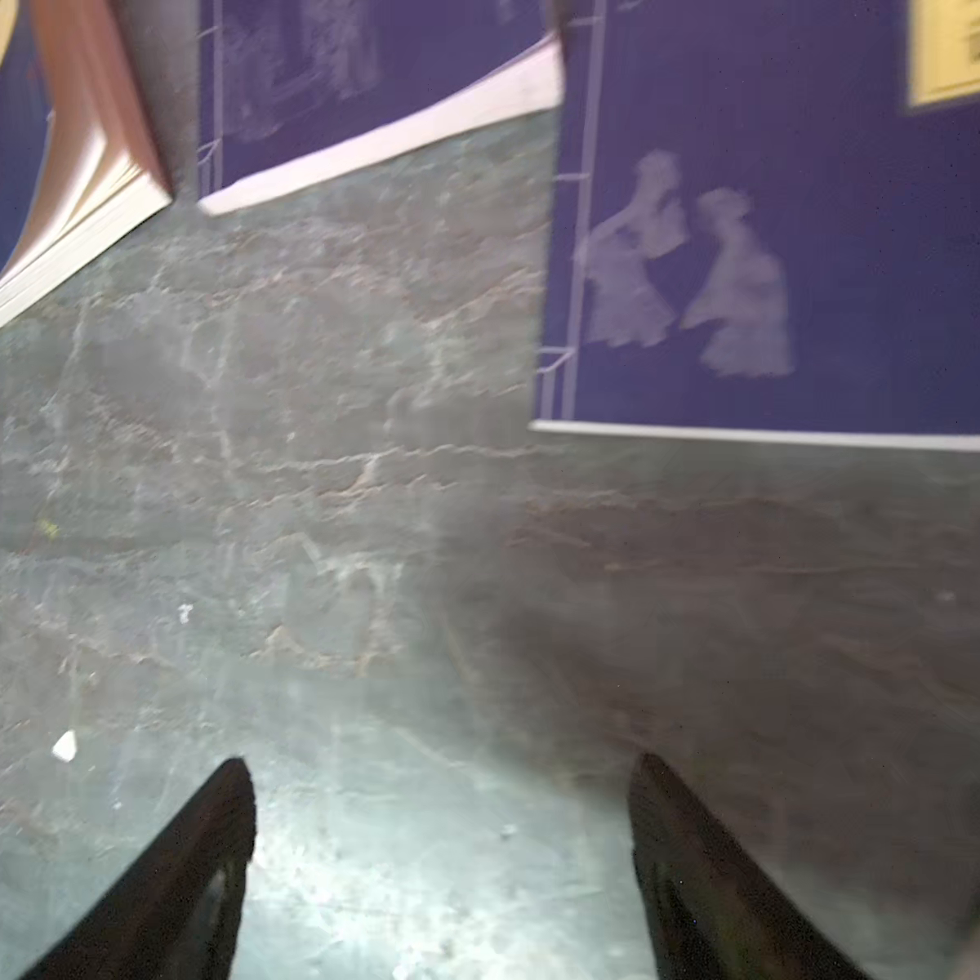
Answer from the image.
Input: How far in the gripper's pointing direction does the blue book located at 20,168 lie beyond the fingertips? Tell me briefly.
Output: 16.0 centimetres along the approach axis.
Input: Left or right: where is the blue book located at 20,168 relative to the jaws? Tell me briefly.
Output: The blue book located at 20,168? left.
